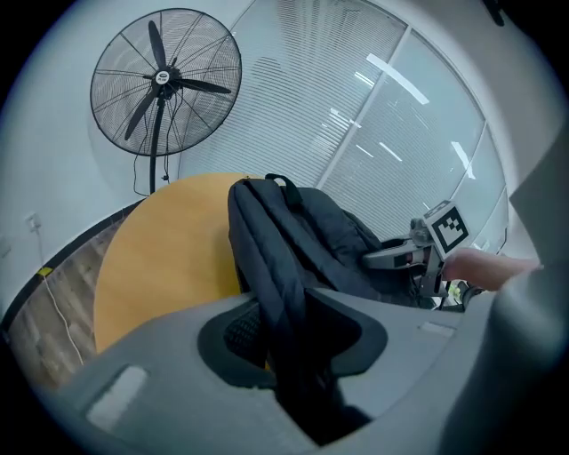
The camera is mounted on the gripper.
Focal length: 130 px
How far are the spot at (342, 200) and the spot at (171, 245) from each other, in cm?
92.8 cm

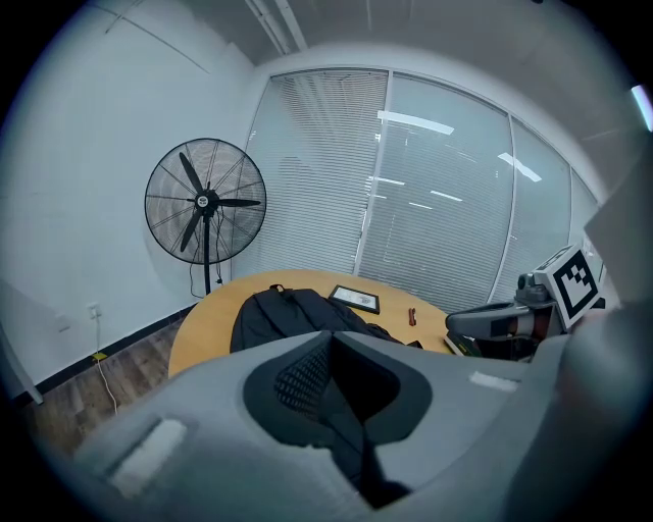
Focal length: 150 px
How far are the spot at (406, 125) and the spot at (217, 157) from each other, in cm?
123.0 cm

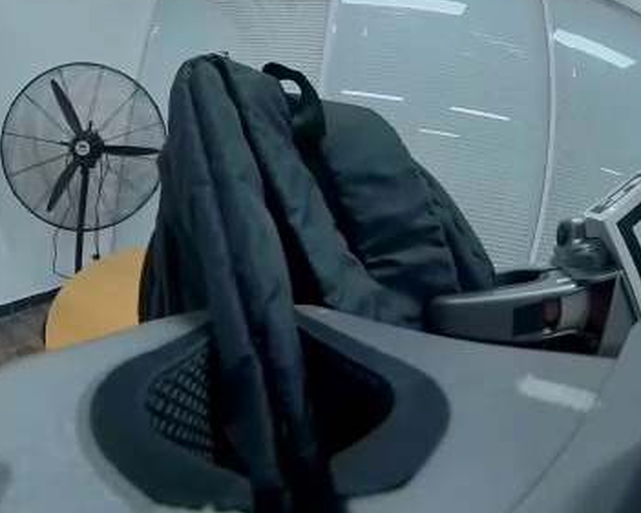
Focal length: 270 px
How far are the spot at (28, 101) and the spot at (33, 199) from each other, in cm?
43.7 cm

